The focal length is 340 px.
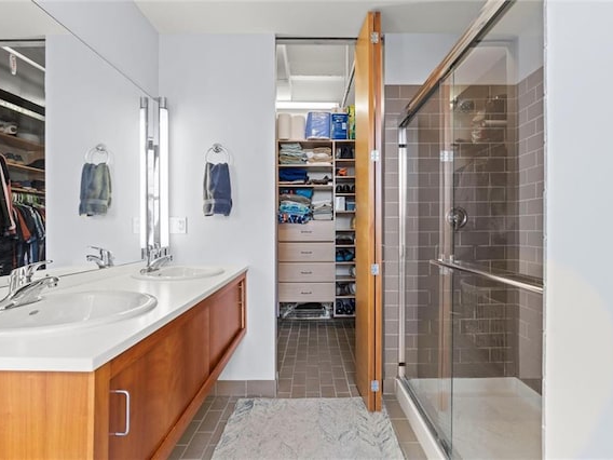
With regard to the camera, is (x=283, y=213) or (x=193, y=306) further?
(x=283, y=213)

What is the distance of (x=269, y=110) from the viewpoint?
2288mm

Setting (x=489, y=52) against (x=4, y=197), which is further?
(x=489, y=52)

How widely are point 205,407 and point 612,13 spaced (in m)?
2.40

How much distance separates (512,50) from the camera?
5.20ft

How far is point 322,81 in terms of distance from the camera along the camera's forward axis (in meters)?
3.77

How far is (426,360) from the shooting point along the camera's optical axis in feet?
6.72

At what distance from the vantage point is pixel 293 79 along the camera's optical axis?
12.1 feet

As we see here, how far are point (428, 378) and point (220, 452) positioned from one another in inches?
46.6

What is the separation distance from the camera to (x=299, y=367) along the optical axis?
2.64 metres

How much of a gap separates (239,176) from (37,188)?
1.16m

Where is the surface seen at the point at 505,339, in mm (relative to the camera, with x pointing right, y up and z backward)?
(1083, -596, -1824)

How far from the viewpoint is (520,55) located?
1.54m

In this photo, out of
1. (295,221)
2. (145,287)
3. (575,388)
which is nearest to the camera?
(575,388)

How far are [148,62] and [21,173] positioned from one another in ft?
4.16

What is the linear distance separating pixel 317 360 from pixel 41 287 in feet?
6.96

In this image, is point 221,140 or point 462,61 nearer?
point 462,61

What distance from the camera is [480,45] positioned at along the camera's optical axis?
1504 mm

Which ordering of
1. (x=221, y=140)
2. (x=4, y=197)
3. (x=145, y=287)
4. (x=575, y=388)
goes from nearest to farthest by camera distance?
1. (x=575, y=388)
2. (x=4, y=197)
3. (x=145, y=287)
4. (x=221, y=140)

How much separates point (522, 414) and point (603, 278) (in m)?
1.68

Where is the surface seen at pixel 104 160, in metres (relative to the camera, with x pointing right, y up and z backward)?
(-1.02, 0.35, -1.74)

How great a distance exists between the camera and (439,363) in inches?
75.6

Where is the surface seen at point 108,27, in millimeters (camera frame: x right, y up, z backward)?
(-1033, 1056, -1799)
